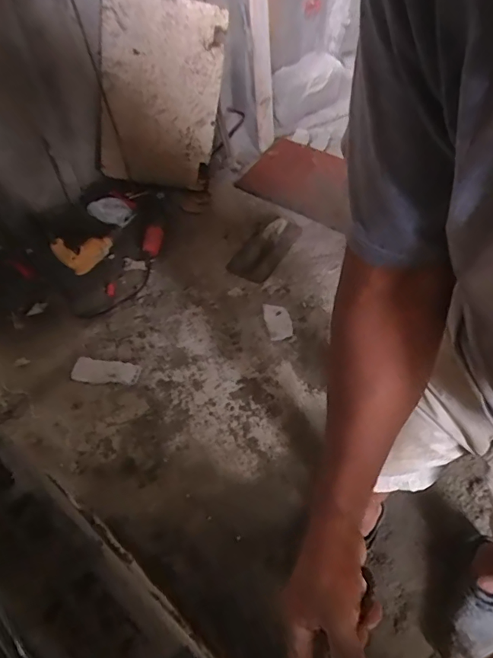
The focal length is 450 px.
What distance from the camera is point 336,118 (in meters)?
2.136

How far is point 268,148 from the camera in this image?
1979 millimetres

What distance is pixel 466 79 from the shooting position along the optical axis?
0.207m

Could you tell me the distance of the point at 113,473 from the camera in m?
1.156

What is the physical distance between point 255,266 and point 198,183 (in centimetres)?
45.4

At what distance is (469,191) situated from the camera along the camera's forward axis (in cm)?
24.1

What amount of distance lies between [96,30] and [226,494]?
1.614 metres

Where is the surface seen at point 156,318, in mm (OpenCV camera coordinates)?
(-289, -33, 1454)

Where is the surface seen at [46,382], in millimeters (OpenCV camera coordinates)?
(-588, 158, 1336)

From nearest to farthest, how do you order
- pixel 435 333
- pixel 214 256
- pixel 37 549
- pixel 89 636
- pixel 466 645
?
pixel 435 333 < pixel 89 636 < pixel 37 549 < pixel 466 645 < pixel 214 256

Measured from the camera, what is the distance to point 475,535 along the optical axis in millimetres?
1096

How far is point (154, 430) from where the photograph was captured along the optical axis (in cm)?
124.6

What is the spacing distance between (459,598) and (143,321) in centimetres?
110.4

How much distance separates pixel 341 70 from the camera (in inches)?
86.39

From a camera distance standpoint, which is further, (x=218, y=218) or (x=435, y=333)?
(x=218, y=218)

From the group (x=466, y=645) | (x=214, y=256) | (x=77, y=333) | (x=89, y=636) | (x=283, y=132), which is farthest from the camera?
(x=283, y=132)

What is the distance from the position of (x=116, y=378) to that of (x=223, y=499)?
46.2 centimetres

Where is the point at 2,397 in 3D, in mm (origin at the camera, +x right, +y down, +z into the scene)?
(-689, 192, 1283)

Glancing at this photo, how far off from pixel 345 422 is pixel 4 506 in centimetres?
41.2

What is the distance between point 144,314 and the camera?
145.4cm

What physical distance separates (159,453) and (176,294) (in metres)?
0.552

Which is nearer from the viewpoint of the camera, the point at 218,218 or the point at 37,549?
the point at 37,549
